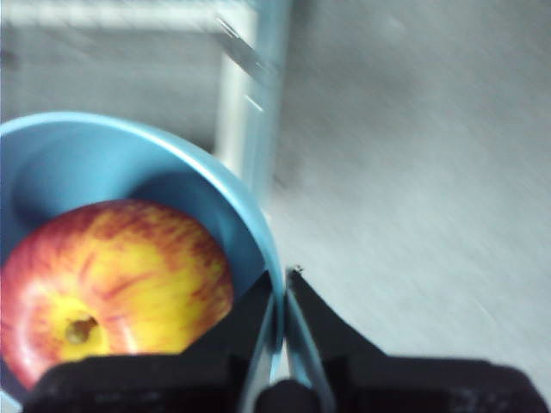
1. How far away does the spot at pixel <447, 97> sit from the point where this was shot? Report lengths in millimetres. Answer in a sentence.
The estimated depth of the spot at pixel <447, 97> from the camera is 257 mm.
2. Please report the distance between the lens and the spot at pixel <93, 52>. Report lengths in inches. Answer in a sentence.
From where the picture was taken, the spot at pixel <93, 52> is about 12.8 in away.
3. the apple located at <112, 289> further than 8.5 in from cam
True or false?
false
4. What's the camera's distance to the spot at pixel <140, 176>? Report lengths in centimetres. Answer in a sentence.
Seen from the camera, the spot at pixel <140, 176> lies at a depth of 15.1 cm.
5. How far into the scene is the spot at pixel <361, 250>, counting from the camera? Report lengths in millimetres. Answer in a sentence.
Looking through the camera, the spot at pixel <361, 250> is about 276 mm away.
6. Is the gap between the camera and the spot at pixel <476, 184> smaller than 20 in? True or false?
true
